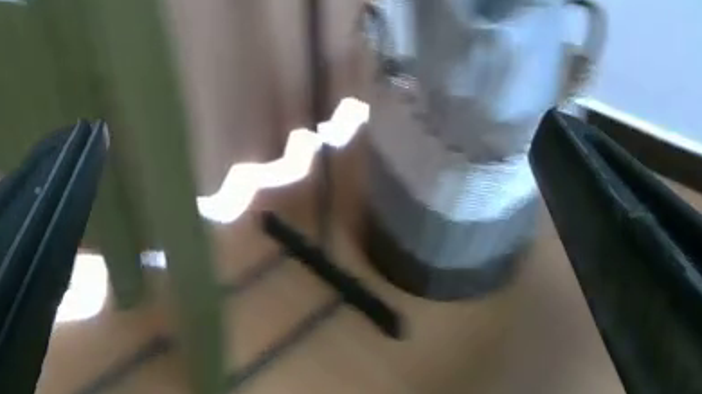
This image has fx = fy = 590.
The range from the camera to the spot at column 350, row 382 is 39.4 in.
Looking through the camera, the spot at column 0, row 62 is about 23.4 in away.
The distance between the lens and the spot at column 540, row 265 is 47.4 in.
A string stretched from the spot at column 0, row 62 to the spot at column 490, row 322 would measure 35.2 in.
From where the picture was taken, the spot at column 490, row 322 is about 43.5 in away.
